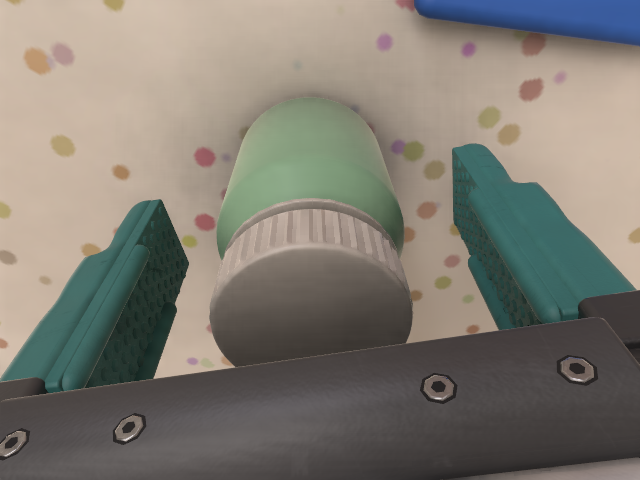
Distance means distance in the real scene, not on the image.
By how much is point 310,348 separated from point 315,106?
0.084m

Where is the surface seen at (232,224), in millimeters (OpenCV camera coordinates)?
(-24, -4, 121)

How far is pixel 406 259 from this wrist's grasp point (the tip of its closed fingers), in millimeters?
73

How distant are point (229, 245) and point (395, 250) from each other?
0.042 metres

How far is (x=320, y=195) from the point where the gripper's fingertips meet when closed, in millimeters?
40

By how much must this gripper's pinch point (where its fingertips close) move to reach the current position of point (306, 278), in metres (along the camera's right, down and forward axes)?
(0.000, 0.019, -0.057)

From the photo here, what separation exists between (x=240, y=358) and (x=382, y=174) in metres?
0.064

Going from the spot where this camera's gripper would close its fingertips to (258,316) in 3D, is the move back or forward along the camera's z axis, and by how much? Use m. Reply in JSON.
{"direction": "back", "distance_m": 0.051}

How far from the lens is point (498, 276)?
11.4 centimetres

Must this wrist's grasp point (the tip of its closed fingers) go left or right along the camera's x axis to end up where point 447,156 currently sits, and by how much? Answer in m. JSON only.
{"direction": "right", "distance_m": 0.054}

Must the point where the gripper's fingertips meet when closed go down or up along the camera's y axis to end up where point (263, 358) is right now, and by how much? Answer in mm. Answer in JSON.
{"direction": "down", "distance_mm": 39}

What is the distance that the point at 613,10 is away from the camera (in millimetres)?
141

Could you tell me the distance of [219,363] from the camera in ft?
0.804

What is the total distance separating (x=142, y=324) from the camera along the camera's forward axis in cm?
12.3

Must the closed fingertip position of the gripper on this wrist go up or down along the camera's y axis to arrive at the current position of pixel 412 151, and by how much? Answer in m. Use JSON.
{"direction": "up", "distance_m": 0.025}

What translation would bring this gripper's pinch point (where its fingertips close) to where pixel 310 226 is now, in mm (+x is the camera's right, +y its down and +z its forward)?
(1, 7, -56)

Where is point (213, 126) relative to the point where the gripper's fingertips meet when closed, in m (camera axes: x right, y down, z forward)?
(-0.037, -0.033, 0.018)

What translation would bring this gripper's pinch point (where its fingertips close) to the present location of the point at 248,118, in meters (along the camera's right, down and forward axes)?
(-0.024, -0.035, 0.017)

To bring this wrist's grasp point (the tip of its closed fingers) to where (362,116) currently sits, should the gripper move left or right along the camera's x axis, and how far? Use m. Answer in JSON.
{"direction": "right", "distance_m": 0.019}

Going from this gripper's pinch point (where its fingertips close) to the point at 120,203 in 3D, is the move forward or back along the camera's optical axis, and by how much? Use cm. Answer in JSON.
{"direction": "forward", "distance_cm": 3.6}
